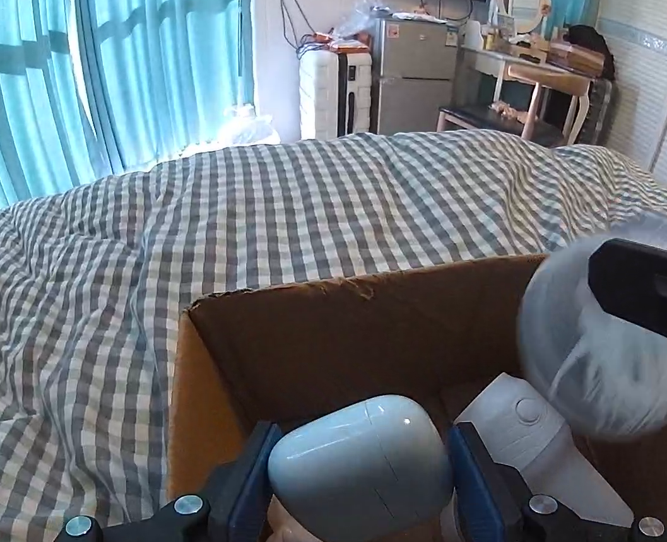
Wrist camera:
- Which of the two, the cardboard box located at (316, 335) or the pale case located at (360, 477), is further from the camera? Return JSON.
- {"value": "cardboard box"}
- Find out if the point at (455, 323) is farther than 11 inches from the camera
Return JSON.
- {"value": false}
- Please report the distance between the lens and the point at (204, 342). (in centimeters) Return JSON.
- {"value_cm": 15.3}
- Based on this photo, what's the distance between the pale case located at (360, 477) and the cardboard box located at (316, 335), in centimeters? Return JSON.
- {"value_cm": 8.5}
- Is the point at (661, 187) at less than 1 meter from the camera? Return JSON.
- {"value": true}
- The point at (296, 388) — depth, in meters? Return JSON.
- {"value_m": 0.186}
